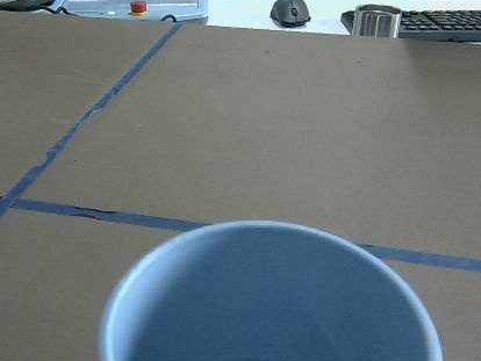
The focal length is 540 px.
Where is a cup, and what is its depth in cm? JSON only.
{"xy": [258, 329], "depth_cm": 17.5}
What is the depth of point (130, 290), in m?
0.14
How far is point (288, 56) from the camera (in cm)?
59.0
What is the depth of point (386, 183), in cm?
37.0
